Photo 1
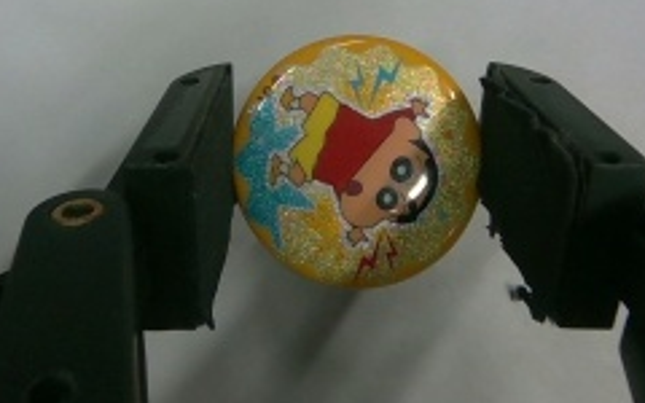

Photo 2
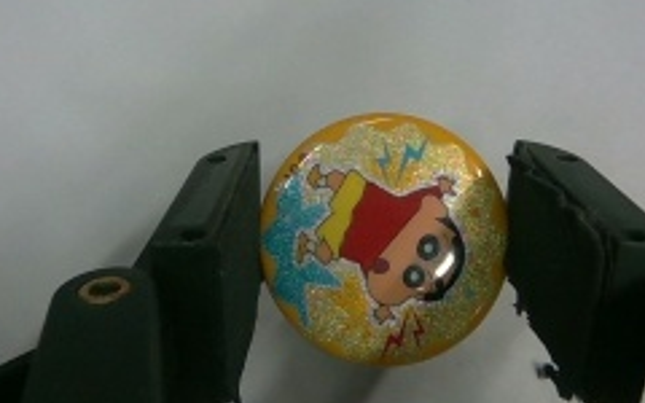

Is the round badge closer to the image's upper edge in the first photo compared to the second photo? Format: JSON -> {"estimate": "yes"}
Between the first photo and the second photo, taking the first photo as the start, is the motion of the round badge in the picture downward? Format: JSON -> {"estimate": "yes"}
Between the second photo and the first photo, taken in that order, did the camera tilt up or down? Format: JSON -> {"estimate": "down"}
